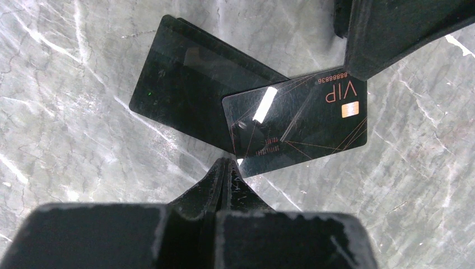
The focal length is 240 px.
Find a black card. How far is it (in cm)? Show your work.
Position in the image: (296, 120)
Edge pixels: (232, 138), (366, 102)
Span in pixels = √((366 - 232)² + (138 - 102)²) = 139 px
Real span ≈ 8.5 cm
Distance = focal length · real span / span in pixels = 240 · 8.5 / 139 = 14.7 cm
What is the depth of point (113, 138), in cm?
14.0
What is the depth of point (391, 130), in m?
0.157
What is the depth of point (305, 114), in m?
0.145
